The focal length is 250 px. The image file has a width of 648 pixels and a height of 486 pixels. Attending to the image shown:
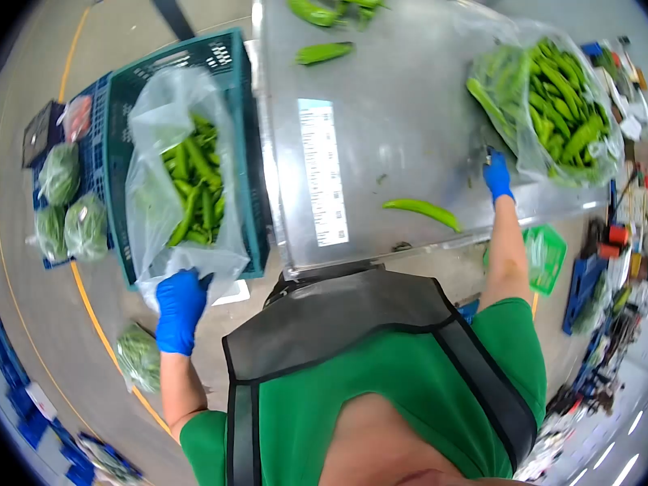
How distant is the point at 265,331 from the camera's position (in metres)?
0.272

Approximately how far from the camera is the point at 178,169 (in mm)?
560

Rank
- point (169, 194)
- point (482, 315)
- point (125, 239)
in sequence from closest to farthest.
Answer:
point (482, 315), point (169, 194), point (125, 239)

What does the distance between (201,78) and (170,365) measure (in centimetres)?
43.9

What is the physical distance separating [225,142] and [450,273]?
5.046ft

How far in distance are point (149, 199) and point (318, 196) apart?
0.418m

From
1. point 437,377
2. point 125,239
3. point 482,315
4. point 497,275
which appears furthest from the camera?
point 125,239

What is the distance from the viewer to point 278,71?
0.419 metres

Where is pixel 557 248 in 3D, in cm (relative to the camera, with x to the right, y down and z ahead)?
(184.4, 5.2, 132.5)

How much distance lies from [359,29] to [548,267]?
2.059 m

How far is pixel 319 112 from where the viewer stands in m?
0.462

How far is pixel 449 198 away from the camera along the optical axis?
0.544m

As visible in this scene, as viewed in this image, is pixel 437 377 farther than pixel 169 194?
No

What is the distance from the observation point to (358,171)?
1.659 feet

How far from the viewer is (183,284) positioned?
31.7 centimetres

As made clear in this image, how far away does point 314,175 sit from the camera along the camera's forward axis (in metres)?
0.494

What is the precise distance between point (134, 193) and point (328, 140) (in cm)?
48.5

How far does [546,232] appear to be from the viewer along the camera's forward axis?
1282 millimetres

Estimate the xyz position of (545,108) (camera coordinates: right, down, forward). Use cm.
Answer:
(47.8, -29.5, 31.5)

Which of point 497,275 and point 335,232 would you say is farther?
point 335,232

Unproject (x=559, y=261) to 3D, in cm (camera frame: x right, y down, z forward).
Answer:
(190.6, 15.7, 133.3)

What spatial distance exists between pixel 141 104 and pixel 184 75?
0.279 ft

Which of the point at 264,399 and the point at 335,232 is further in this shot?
the point at 335,232
